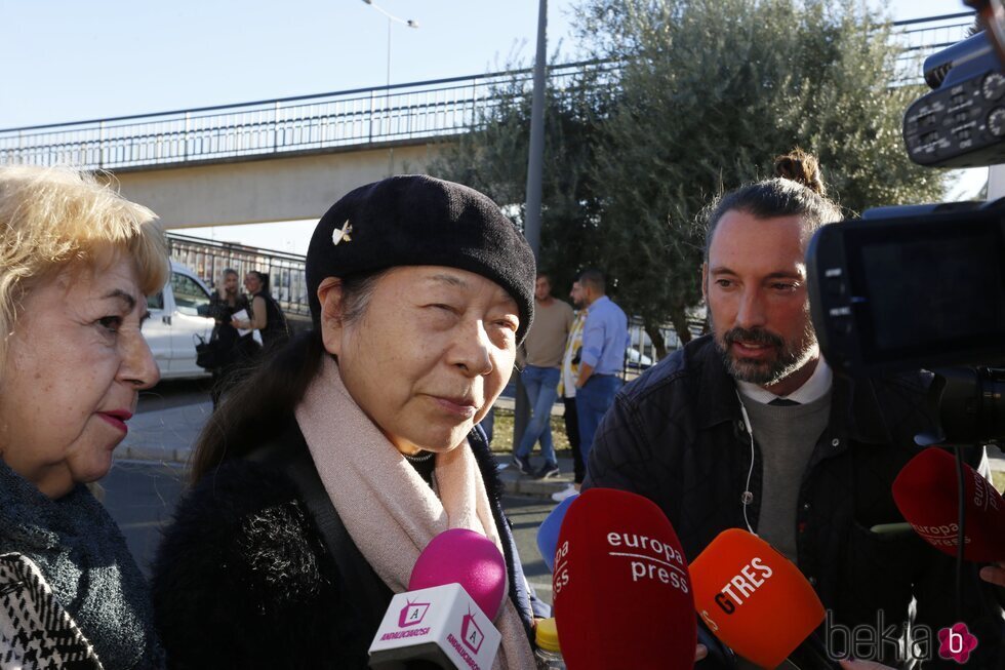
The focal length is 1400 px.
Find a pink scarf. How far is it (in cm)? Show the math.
Pixel: (398, 496)
Endpoints: (306, 394), (533, 665)
Span in pixels = sqrt((533 - 306)**2 + (665 - 394)**2) = 354 px
Real span ~ 31.3 cm
Distance = focal length * real span / span in pixels = 1400 * 31.3 / 354 = 123.8 cm
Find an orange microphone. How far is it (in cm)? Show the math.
Pixel: (758, 602)
Endpoints: (706, 547), (820, 667)
Span in pixels = sqrt((820 - 706)**2 + (667 - 547)**2) = 166 px
Real span ~ 14.3 cm
Distance = focal length * real span / span in pixels = 1400 * 14.3 / 166 = 120.6 cm
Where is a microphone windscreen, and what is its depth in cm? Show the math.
Pixel: (464, 567)
Endpoints: (423, 552), (505, 583)
Span in pixels = sqrt((505 - 423)**2 + (583 - 552)**2) = 88 px
Real span ~ 6.9 cm
Distance = focal length * real span / span in pixels = 1400 * 6.9 / 88 = 109.8 cm
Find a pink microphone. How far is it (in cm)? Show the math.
Pixel: (446, 606)
Endpoints: (390, 669), (491, 541)
Span in pixels = sqrt((491 - 390)**2 + (669 - 541)**2) = 163 px
Real span ~ 11.4 cm
Distance = focal length * real span / span in pixels = 1400 * 11.4 / 163 = 97.9 cm
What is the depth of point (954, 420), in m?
1.163
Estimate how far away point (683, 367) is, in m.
1.607
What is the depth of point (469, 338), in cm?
124.8
